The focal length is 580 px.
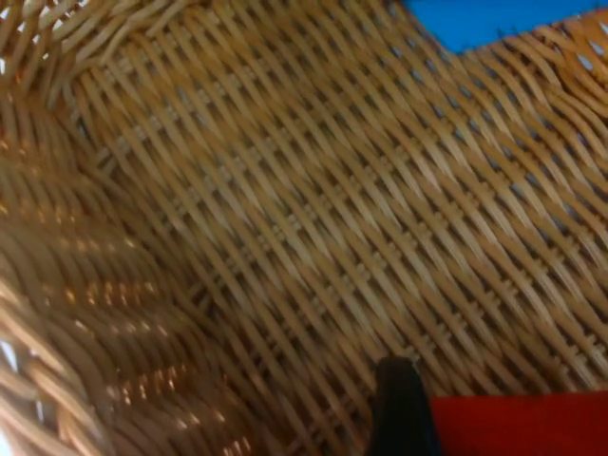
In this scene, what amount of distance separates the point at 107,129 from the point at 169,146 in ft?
0.064

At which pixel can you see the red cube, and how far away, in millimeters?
(522, 424), 140 millimeters

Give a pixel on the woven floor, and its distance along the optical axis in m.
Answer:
(314,218), 0.165 m

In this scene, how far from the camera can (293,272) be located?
160 mm

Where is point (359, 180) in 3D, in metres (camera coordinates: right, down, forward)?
(0.015, -0.017, 0.168)

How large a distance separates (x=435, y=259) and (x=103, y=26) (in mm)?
122

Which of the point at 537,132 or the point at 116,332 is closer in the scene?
the point at 116,332

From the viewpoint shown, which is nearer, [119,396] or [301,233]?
[119,396]

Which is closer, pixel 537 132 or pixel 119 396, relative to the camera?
pixel 119 396

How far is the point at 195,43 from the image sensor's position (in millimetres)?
184

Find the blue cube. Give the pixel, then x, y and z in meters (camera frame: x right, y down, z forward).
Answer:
(484, 18), at (0.052, -0.065, 0.174)

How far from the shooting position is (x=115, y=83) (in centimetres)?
17.9

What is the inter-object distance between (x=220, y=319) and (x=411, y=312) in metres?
0.052

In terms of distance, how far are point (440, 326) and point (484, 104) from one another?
68 mm

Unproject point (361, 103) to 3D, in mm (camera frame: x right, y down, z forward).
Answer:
(16, -41, 176)

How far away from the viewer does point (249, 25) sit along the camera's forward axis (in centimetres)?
18.6

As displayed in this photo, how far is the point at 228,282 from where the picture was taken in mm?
159

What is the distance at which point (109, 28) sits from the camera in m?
0.180

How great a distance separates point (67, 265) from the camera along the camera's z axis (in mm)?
130

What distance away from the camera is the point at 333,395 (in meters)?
0.149
